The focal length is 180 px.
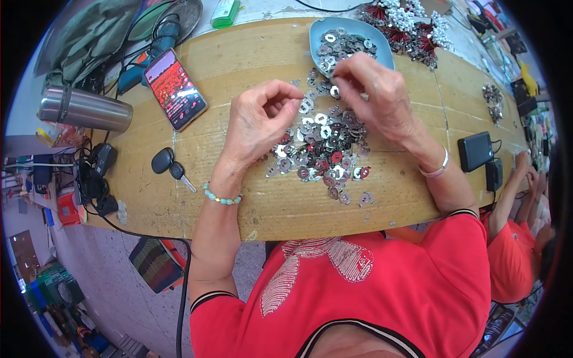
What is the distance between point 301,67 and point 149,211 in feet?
1.28

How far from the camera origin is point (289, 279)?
241mm

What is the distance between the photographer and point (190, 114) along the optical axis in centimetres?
25.8

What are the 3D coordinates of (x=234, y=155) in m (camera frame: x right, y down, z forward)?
(-0.055, -0.035, 0.197)

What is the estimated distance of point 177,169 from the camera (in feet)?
0.90

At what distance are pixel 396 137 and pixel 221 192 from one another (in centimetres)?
22.1

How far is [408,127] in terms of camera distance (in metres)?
0.17

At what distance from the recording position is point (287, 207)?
28.0 cm

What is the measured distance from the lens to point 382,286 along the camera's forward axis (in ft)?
0.56

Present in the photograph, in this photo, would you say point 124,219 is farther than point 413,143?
Yes

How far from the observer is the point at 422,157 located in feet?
0.61

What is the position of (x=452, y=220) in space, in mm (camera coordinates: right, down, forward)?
(265, 52, 194)

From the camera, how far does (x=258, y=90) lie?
18.0 centimetres

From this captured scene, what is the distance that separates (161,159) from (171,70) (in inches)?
6.38

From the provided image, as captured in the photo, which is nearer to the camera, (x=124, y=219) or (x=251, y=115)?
(x=251, y=115)

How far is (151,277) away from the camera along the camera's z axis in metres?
0.62

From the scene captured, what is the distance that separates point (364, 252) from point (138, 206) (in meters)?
0.43

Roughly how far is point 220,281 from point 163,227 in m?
0.15

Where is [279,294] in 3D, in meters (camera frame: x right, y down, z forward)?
(-0.006, 0.142, 0.212)

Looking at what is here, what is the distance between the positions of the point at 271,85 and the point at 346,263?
250 millimetres
